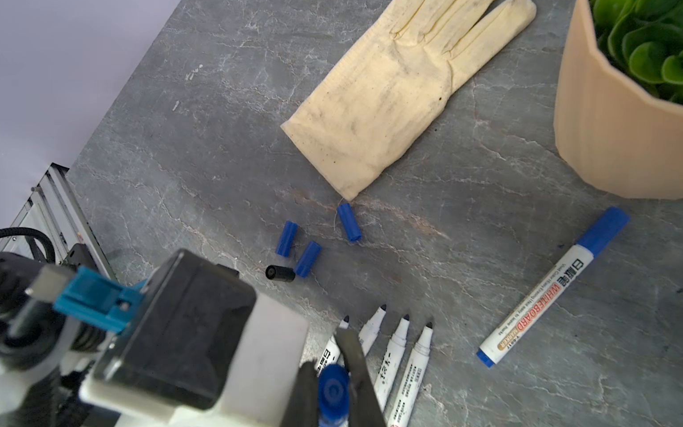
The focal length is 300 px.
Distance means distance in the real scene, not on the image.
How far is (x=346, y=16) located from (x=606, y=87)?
0.305m

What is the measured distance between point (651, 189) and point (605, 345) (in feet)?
0.326

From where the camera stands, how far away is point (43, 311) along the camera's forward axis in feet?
0.234

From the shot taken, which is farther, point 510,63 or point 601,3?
point 510,63

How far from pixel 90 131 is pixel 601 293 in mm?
764

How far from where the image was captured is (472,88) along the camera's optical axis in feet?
0.932

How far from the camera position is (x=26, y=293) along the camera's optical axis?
74 mm

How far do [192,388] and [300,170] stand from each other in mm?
279

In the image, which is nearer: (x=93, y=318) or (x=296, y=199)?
(x=93, y=318)

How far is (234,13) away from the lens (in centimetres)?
45.2

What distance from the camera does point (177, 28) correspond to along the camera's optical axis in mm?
504

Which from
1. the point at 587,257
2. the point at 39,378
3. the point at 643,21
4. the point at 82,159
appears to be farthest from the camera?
the point at 82,159

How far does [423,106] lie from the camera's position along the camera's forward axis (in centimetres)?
28.5

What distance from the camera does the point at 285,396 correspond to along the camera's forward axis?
0.082 m

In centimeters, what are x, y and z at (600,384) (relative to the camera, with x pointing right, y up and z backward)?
(16.9, -10.5, -20.5)

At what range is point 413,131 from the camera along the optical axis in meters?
0.282

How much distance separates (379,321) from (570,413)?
5.32 inches

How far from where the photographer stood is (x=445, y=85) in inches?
11.08

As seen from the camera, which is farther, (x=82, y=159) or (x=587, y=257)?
(x=82, y=159)

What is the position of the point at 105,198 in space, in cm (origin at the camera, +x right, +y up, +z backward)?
(-37.6, 2.2, -46.1)

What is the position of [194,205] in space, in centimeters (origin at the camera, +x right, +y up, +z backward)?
(-19.2, 1.0, -38.3)

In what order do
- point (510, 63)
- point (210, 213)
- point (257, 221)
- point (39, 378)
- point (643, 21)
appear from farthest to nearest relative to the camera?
point (210, 213)
point (257, 221)
point (510, 63)
point (643, 21)
point (39, 378)

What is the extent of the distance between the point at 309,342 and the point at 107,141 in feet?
1.622
